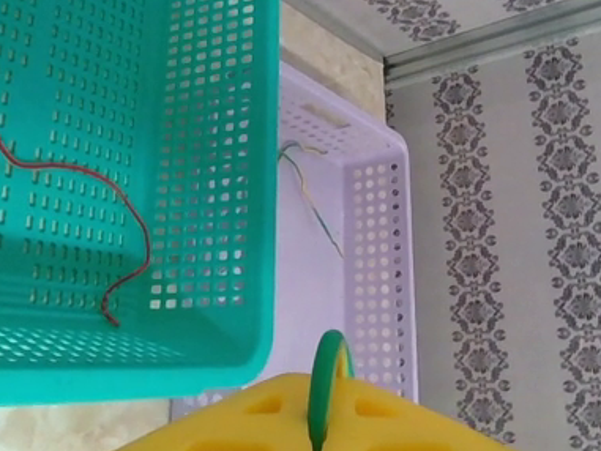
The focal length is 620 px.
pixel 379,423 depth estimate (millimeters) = 77
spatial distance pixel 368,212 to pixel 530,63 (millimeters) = 321
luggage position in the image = no luggage in view
